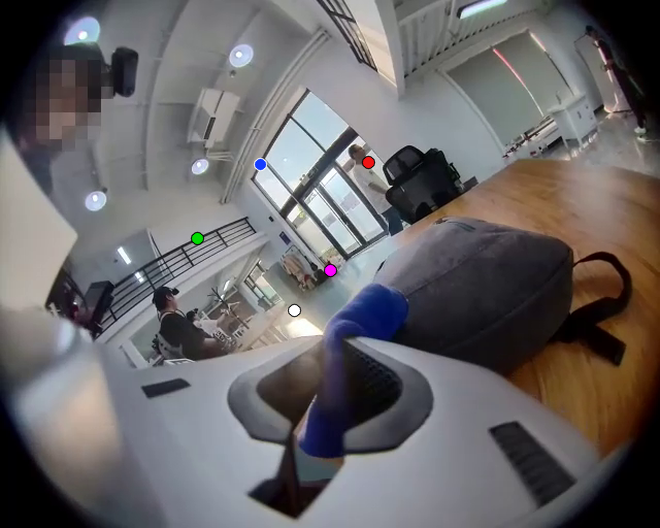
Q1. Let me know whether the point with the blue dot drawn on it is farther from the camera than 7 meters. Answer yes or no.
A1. no

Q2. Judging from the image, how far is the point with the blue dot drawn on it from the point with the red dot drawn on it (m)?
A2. roughly 3.71 meters

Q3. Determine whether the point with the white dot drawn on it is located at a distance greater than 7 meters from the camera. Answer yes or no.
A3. no

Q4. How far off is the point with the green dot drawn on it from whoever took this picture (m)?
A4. roughly 4.06 meters

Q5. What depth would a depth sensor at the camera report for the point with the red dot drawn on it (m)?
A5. roughly 3.45 meters

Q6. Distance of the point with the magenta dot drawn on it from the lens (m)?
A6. roughly 5.00 meters

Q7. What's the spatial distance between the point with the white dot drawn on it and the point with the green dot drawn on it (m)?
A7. roughly 3.84 meters

